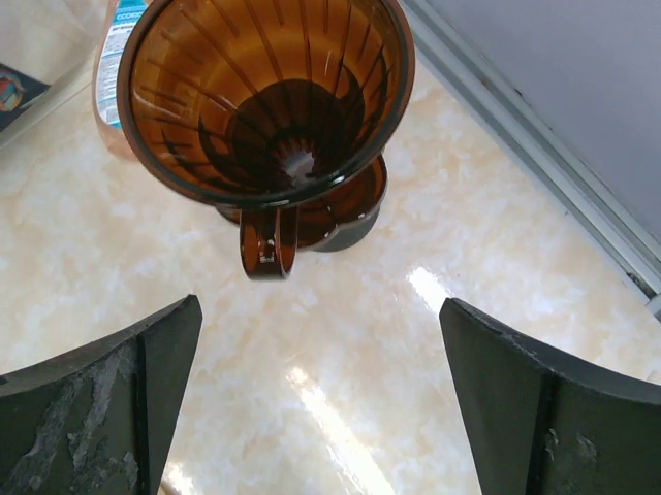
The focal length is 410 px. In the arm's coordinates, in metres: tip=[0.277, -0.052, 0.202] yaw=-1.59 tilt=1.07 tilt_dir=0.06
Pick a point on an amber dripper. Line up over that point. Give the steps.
Amber dripper: at (262, 107)
Spot straight below the gripper: (353, 319)
Error right in the picture ≈ -0.032 m
Error up in the picture ≈ 0.095 m
Picture right, in the arm's axes = (cos(yaw), sin(yaw)) = (cos(-1.59), sin(-1.59)) = (-0.019, -1.000)
Picture up, in the arm's axes = (-sin(yaw), cos(yaw)) = (1.000, -0.019)
Move = error right * picture right + error up * picture up = -0.032 * (-0.019, -1.000) + 0.095 * (1.000, -0.019) = (0.096, 0.030) m
Target = tip + move = (0.277, -0.052) + (0.096, 0.030) = (0.373, -0.022) m
Length of the move = sqrt(0.096^2 + 0.030^2) = 0.101 m
Lined up to begin with (within 0.02 m)? 0.101 >= 0.02, so no
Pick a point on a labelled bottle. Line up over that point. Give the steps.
Labelled bottle: at (122, 14)
Spot straight below the gripper: (353, 319)
Error right in the picture ≈ -0.189 m
Error up in the picture ≈ 0.249 m
Picture right, in the arm's axes = (cos(yaw), sin(yaw)) = (cos(-1.59), sin(-1.59)) = (-0.019, -1.000)
Picture up, in the arm's axes = (-sin(yaw), cos(yaw)) = (1.000, -0.019)
Move = error right * picture right + error up * picture up = -0.189 * (-0.019, -1.000) + 0.249 * (1.000, -0.019) = (0.253, 0.184) m
Target = tip + move = (0.277, -0.052) + (0.253, 0.184) = (0.530, 0.132) m
Length of the move = sqrt(0.253^2 + 0.184^2) = 0.313 m
Lined up to begin with (within 0.02 m)? 0.313 >= 0.02, so no
